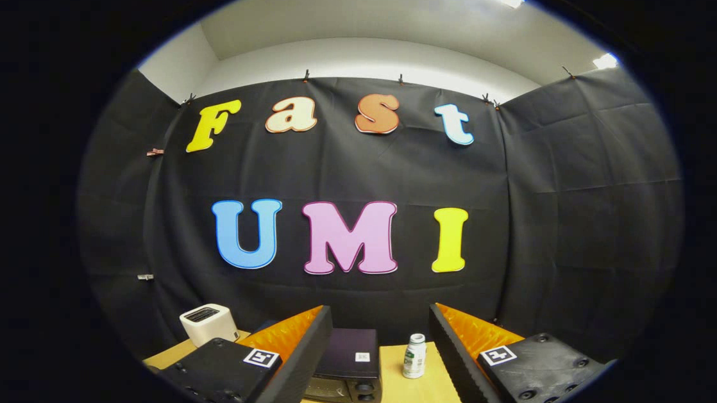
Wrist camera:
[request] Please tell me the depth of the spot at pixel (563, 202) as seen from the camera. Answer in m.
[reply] 0.567 meters
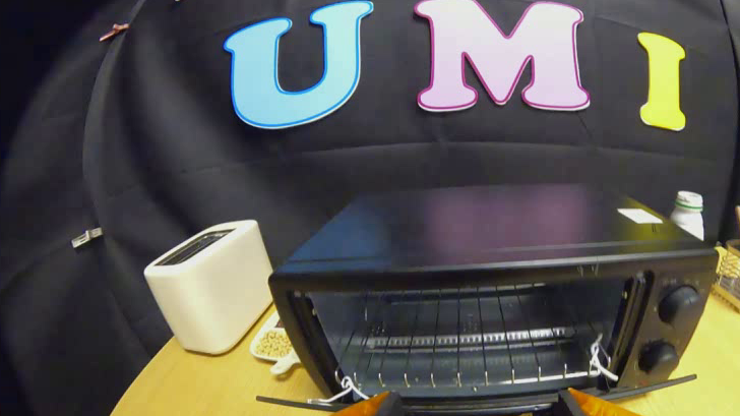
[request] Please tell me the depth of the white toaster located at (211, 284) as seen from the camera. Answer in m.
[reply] 0.409 meters
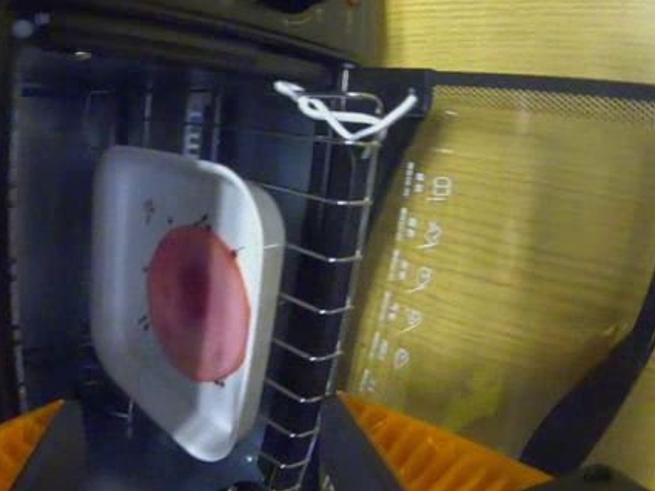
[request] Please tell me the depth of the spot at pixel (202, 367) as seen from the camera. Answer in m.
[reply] 0.223 meters
